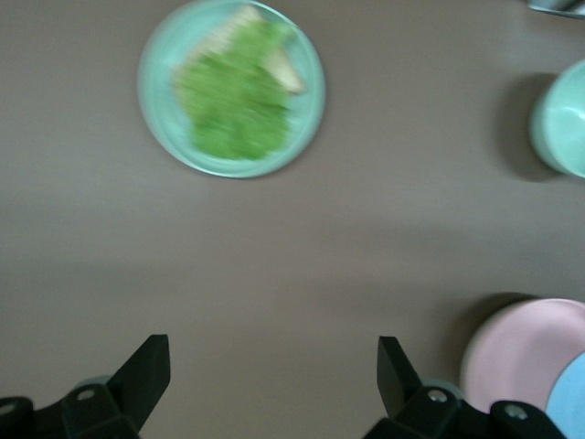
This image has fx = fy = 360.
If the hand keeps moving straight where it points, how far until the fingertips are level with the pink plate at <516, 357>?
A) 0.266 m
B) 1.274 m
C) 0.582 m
A)
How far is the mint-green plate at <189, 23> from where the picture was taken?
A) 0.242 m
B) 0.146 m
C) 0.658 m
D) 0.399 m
D)
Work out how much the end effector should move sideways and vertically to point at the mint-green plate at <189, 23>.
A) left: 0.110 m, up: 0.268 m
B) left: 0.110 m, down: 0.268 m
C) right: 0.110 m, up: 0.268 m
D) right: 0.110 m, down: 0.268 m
A)
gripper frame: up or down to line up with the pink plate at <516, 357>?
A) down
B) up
A)
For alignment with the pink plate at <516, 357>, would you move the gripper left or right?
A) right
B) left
A)
